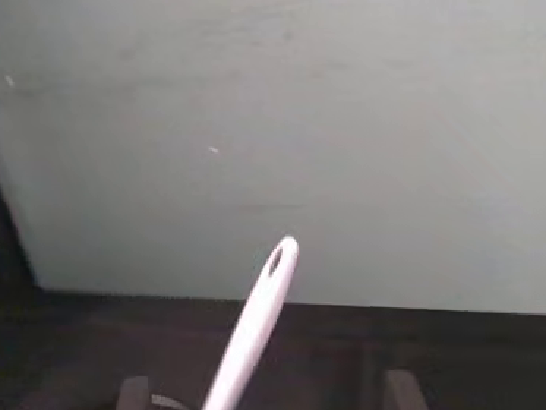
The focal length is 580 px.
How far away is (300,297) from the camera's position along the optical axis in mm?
876

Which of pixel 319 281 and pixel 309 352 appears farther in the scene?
pixel 319 281

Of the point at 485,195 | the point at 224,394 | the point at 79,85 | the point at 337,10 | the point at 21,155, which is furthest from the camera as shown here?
the point at 21,155

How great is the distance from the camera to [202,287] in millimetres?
927

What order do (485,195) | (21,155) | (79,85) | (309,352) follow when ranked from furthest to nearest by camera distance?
(21,155), (79,85), (485,195), (309,352)

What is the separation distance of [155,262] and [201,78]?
326mm

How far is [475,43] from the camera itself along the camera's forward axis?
0.651 m

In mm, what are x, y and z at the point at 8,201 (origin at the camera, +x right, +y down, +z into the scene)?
(-464, -6, 977)

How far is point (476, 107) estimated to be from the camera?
0.681m

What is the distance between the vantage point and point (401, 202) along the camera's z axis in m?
0.761

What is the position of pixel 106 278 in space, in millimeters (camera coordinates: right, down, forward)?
(-289, 128, 986)

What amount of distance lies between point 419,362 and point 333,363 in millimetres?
59

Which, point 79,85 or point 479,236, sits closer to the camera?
point 479,236

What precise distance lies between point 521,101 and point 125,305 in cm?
48.5

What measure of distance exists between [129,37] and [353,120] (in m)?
0.324

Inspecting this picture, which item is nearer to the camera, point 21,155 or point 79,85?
point 79,85

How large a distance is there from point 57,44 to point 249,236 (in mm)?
397

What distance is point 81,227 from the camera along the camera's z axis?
950 millimetres

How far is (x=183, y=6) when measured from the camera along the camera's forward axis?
72.7 centimetres

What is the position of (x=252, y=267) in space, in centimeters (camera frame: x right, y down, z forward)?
(-3.2, 9.4, 87.9)

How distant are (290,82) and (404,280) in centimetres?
31.4

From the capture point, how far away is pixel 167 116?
805 millimetres

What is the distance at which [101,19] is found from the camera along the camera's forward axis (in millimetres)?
770
